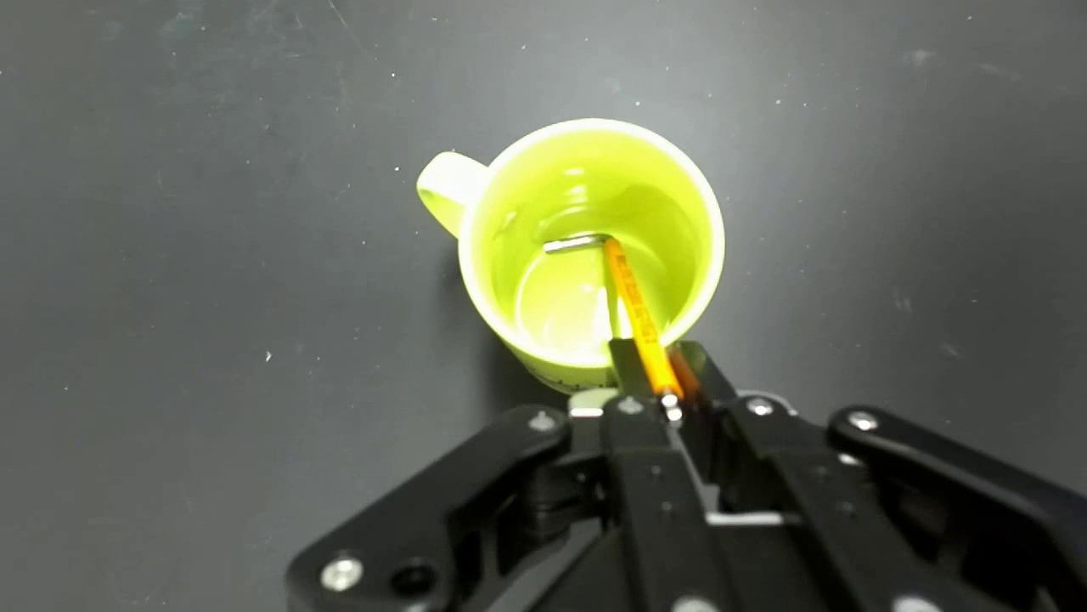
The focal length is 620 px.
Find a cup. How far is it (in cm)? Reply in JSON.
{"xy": [590, 177], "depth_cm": 24.1}
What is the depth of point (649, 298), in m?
0.29
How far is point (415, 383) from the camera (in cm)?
29.5
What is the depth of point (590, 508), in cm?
12.5
